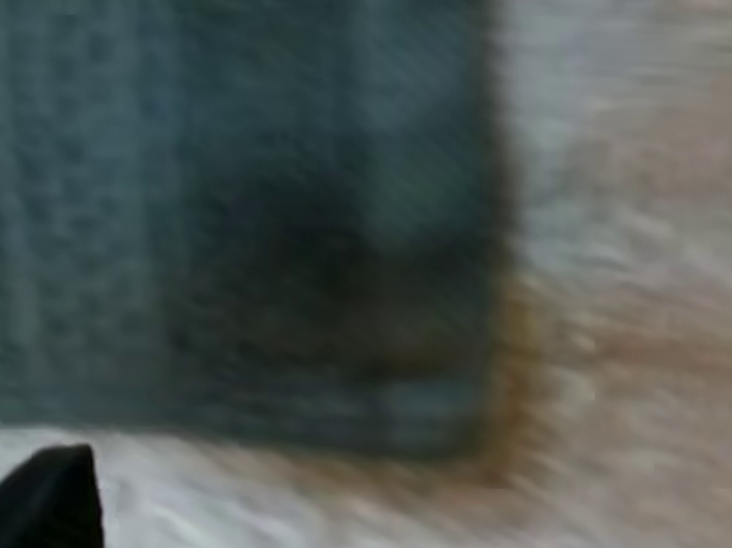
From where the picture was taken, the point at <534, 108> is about 164 mm away.
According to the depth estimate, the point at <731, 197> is 162 mm from the camera.
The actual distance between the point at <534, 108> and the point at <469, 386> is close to 42 mm.
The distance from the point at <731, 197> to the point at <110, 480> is 105 mm.
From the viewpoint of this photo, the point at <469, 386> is 170 mm away.
